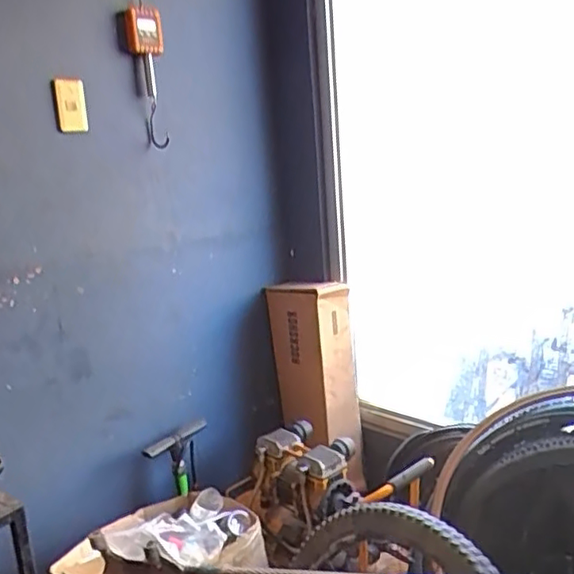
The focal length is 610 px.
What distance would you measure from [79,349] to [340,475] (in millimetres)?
717

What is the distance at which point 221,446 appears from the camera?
6.010 feet

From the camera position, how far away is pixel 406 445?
68.34 inches

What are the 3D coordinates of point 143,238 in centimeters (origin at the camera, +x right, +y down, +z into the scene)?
(-37.6, -12.8, 161.2)

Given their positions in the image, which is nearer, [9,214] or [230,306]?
[9,214]

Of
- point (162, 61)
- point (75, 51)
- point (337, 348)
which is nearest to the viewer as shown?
point (75, 51)

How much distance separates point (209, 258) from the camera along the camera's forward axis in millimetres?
1747

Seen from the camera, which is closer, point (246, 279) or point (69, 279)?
point (69, 279)

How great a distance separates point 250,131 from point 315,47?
0.31 metres

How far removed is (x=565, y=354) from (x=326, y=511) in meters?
0.69

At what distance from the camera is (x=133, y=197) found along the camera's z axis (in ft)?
5.17

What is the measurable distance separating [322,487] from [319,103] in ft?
3.49

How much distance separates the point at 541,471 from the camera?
1288 millimetres

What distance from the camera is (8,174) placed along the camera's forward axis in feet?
4.55

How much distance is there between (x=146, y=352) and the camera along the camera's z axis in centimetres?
163.8

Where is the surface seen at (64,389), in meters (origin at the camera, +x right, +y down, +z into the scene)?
(-0.528, 0.244, 1.456)

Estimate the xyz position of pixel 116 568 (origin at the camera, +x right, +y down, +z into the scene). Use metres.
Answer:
(-0.154, 0.253, 0.553)

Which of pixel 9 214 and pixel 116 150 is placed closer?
pixel 9 214

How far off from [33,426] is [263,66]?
1.24 metres

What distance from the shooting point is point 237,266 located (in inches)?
71.43

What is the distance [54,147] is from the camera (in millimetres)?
1437

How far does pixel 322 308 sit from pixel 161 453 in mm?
579

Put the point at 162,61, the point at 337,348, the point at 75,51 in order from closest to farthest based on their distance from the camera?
the point at 75,51, the point at 162,61, the point at 337,348
